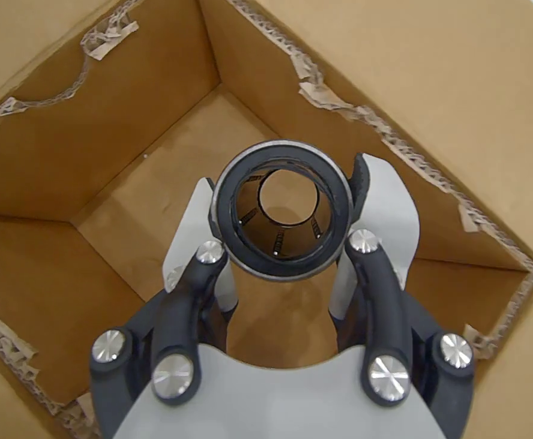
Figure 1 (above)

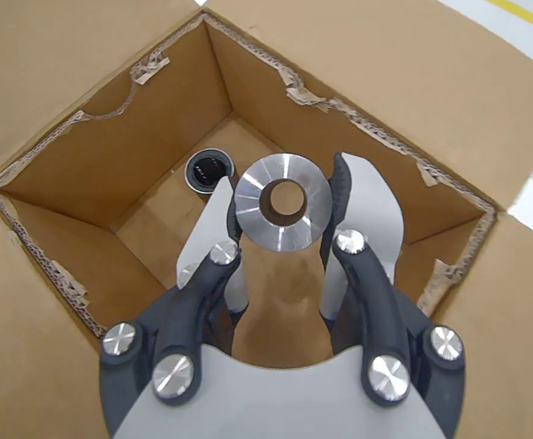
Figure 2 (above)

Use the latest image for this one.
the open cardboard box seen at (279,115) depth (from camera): 297 millimetres.
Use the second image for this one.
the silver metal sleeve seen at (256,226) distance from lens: 107 millimetres.
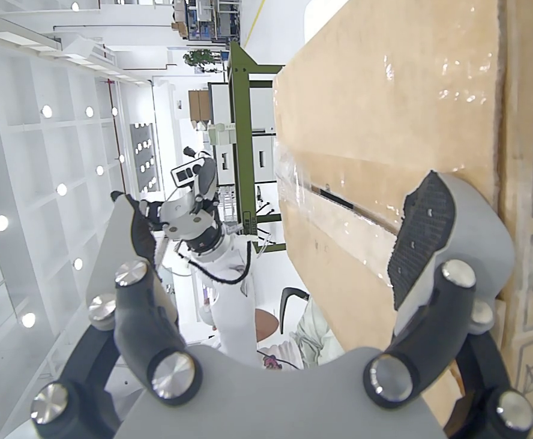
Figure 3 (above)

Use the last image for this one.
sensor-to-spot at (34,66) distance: 4548 millimetres.
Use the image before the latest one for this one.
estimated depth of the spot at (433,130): 189 millimetres.
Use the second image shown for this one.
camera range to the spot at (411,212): 258 millimetres.
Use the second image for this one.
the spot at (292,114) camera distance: 271 millimetres.
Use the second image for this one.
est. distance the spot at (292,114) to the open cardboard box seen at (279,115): 30 millimetres.
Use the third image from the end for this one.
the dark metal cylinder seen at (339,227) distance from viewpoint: 94 millimetres.
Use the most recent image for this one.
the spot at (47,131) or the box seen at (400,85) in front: The box seen at (400,85).
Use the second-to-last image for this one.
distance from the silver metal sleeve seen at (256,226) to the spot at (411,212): 205 millimetres.
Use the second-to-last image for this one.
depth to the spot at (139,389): 70 millimetres.
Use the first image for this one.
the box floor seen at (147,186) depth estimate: 306 millimetres.
